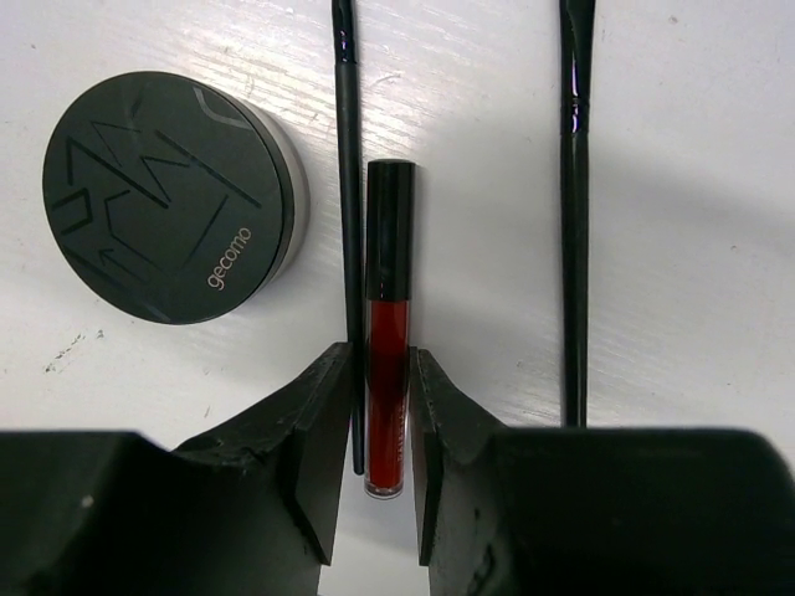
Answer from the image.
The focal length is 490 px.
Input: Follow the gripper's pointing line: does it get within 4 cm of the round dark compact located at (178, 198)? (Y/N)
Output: N
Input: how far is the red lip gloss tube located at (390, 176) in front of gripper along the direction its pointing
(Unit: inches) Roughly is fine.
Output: 1
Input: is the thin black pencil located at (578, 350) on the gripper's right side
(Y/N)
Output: Y
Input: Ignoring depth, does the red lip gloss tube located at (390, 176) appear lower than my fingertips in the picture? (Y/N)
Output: N
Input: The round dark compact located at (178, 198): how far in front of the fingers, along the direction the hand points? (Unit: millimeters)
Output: 13
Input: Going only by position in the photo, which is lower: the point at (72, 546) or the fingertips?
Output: the point at (72, 546)
